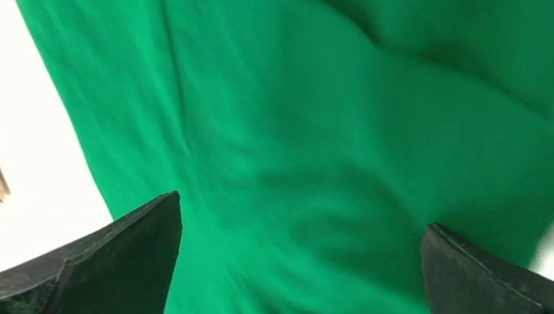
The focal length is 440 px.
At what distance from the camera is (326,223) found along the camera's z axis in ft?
0.555

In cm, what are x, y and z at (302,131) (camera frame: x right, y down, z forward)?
(1.0, -0.9, 16.3)

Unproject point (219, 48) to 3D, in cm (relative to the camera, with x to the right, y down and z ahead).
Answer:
(-2.2, -4.2, 17.3)

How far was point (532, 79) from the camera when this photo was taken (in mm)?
119

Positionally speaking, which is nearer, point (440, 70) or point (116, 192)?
point (440, 70)

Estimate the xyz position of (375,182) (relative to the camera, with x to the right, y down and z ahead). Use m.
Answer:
(0.035, 0.009, 0.152)

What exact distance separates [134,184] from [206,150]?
69 mm

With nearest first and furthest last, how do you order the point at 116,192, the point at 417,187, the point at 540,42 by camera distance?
the point at 540,42 → the point at 417,187 → the point at 116,192

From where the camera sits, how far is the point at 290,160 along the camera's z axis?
170 millimetres

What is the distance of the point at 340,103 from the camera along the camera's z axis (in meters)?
0.150

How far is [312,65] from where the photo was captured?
0.152m

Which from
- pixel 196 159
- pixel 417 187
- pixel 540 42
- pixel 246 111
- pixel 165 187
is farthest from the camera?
pixel 165 187

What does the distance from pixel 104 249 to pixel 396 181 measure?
0.093 metres

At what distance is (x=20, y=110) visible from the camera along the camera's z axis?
0.996 feet

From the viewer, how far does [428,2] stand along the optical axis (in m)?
0.127

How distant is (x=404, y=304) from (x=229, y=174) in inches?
3.58

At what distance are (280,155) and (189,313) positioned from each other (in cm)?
14.2

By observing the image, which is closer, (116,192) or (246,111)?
(246,111)

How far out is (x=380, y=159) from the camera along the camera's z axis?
0.481ft

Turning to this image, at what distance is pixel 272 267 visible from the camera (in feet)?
0.644

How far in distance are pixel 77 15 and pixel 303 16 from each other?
0.423 feet

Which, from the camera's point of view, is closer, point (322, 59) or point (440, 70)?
point (440, 70)

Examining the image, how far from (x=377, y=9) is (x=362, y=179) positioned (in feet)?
0.187
